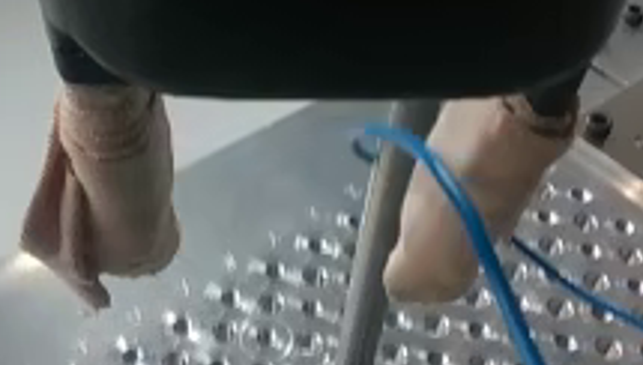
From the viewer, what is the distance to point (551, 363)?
30.7 cm

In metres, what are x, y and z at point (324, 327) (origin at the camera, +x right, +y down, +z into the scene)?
(0.001, 0.049, 0.305)

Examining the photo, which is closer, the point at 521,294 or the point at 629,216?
the point at 521,294

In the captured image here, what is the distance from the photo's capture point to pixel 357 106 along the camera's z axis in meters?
0.388

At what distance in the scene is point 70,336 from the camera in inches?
11.35

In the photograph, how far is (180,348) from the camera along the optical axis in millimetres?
291

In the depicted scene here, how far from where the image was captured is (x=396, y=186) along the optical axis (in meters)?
0.220

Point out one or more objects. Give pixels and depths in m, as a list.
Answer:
- thin metal post (366, 294): 0.250 m

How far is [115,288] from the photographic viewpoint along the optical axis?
0.304m

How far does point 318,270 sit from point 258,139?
0.068 m

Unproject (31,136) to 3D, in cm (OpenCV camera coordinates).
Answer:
(-41.2, -6.6, 126.4)

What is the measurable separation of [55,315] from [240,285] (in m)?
0.063

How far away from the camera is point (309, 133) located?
372 millimetres

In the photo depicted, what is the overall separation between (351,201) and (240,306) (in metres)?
0.067

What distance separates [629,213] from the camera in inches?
14.16

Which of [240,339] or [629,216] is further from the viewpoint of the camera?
[629,216]

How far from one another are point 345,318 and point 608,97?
0.200 m

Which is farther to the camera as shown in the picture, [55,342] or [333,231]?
[333,231]
